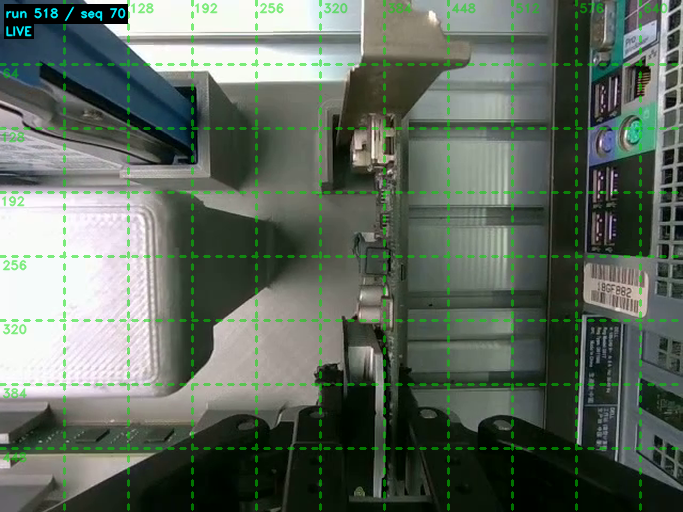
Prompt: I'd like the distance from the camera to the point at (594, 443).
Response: About 7.4 inches.

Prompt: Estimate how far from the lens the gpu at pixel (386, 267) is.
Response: Somewhere near 5.3 inches.

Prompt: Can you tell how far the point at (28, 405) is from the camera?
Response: About 7.6 inches.

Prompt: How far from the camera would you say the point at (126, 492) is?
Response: It's roughly 2.9 inches from the lens.

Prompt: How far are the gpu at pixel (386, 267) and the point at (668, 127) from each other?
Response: It's about 4.1 inches.

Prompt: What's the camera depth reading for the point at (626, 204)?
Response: That's 6.1 inches.

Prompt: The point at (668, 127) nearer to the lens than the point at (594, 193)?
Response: Yes

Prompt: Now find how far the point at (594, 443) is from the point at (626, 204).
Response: I get 4.3 inches.

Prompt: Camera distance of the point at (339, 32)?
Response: That's 7.5 inches.

